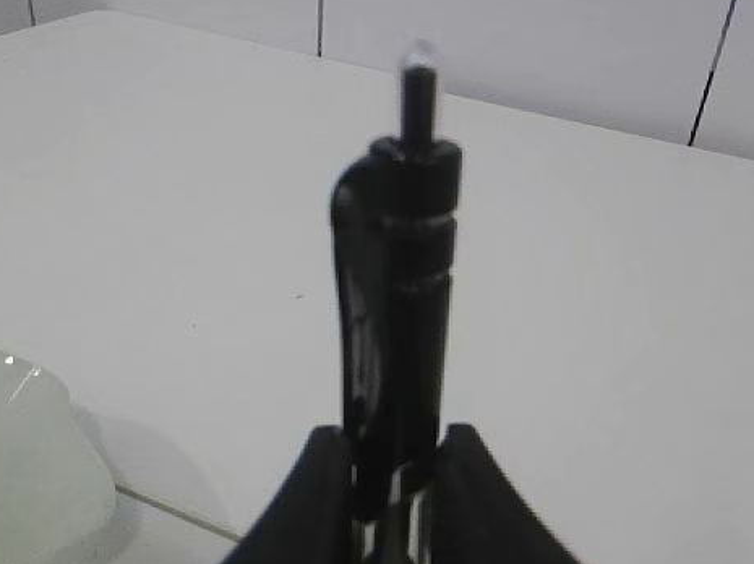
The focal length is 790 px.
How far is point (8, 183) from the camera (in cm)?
56.6
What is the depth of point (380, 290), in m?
0.097
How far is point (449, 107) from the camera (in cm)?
76.7
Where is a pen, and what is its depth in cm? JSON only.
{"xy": [394, 200], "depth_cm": 9.2}
